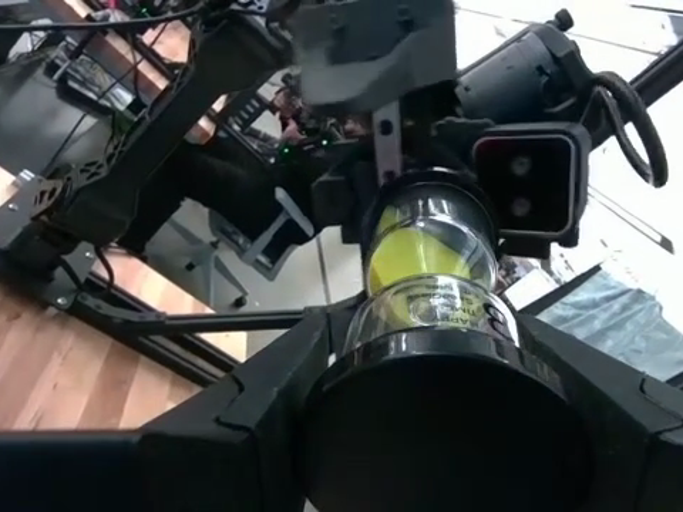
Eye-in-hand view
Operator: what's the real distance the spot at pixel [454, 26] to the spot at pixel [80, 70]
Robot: 2.541 meters
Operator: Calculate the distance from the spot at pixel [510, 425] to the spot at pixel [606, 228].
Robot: 4.517 meters
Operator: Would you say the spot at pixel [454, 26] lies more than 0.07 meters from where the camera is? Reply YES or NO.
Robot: YES
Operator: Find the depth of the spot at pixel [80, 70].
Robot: 2.228 meters
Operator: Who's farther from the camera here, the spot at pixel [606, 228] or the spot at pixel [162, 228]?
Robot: The spot at pixel [606, 228]
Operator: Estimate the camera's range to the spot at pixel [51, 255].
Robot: 0.568 meters
